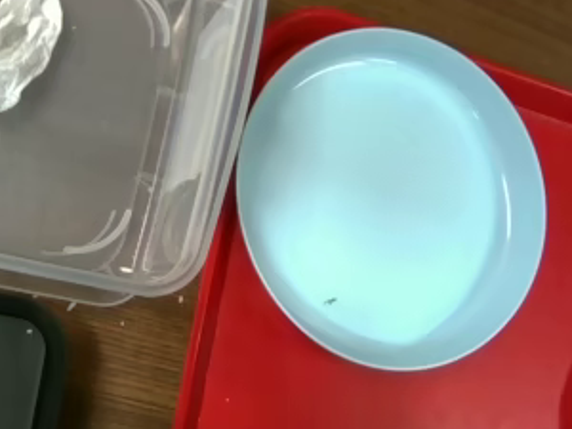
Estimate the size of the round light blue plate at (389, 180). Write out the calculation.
True size ≈ 18.5 cm
Edges: (390, 31), (390, 368)
Size in pixels = 368 - 31 = 337 px
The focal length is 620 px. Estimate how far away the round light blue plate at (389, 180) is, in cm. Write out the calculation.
Depth = focal length * true size / size in pixels = 620 * 18.5 / 337 = 34.0 cm
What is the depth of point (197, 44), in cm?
31.5
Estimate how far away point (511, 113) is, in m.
0.353
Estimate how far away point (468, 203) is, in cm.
36.1
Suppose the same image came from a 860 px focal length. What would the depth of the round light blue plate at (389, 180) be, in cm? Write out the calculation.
Depth = focal length * true size / size in pixels = 860 * 18.5 / 337 = 47.2 cm
